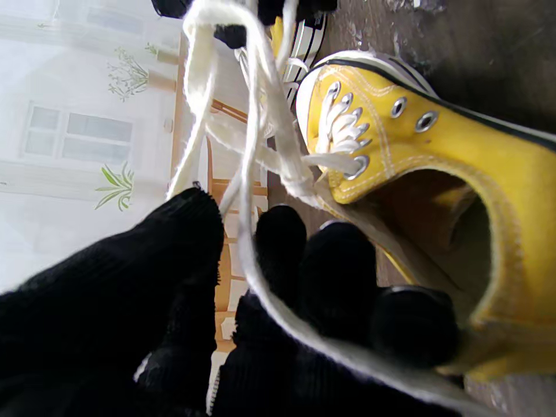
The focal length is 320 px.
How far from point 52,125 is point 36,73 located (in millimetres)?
89

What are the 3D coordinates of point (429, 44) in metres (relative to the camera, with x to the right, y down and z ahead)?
(0.084, -0.091, 0.189)

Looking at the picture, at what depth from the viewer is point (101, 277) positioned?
0.057 metres

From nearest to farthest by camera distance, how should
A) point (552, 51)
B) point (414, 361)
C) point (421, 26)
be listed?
point (414, 361) → point (552, 51) → point (421, 26)

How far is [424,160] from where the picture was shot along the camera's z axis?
0.109m

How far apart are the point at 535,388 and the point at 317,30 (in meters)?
0.343

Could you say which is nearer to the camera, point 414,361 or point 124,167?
point 414,361

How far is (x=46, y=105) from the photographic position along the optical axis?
1.497ft

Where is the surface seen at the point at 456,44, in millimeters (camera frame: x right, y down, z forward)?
(88, -81, 168)

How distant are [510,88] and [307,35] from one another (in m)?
0.256

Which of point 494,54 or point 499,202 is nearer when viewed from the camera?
point 499,202

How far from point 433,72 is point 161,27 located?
0.545 m

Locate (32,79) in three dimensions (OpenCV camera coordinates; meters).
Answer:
(-0.373, -0.195, 0.458)

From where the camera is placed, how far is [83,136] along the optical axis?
46.2cm

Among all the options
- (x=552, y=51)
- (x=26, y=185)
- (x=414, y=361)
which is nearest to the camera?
(x=414, y=361)

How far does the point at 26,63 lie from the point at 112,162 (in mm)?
201

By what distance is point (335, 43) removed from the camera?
318 millimetres

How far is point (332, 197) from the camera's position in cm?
13.4

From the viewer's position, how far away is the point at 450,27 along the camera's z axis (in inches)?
6.86

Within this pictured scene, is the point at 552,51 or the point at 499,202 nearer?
the point at 499,202

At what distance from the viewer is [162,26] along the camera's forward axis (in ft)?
1.863

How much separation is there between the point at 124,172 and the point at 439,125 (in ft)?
1.505

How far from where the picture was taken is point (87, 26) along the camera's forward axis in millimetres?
512
